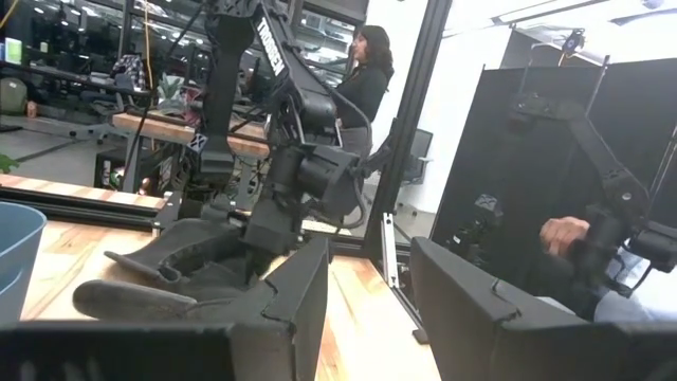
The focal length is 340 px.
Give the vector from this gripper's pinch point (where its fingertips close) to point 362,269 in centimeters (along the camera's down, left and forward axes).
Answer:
(12.9, -3.2, 56.8)

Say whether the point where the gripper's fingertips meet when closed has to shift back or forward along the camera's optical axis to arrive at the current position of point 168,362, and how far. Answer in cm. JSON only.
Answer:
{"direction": "back", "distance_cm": 7.3}

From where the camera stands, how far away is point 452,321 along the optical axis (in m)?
0.076

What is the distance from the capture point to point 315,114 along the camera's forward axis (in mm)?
414

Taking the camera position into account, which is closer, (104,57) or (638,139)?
(638,139)

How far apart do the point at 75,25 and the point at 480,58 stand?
447.6 centimetres

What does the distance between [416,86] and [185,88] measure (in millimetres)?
2217

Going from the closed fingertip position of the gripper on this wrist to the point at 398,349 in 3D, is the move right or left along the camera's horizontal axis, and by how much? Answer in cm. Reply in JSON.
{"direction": "right", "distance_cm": 6.7}

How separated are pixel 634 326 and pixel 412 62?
677 millimetres

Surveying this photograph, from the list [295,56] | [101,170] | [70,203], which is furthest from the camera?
[101,170]

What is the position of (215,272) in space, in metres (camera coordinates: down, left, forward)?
(0.108, 0.172, 0.469)

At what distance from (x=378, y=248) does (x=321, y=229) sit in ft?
0.457

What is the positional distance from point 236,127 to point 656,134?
7.082 feet

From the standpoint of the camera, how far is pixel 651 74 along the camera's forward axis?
171.5cm

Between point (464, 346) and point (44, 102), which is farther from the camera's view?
point (44, 102)

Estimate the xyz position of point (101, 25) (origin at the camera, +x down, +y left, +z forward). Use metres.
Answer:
(-1.871, 2.669, 3.770)

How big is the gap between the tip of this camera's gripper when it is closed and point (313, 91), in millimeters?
357

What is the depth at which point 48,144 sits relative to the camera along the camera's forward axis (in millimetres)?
3713

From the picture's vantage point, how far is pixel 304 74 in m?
0.446

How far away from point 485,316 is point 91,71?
4.872 m

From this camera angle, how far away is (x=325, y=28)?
13.849 ft

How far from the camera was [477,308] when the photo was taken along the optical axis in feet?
0.214

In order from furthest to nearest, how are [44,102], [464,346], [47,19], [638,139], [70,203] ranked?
[44,102] > [47,19] > [638,139] > [70,203] > [464,346]

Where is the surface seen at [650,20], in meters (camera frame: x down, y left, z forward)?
(-1.533, -2.733, 3.006)

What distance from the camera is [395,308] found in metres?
0.564

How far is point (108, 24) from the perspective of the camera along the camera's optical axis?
379.2 cm
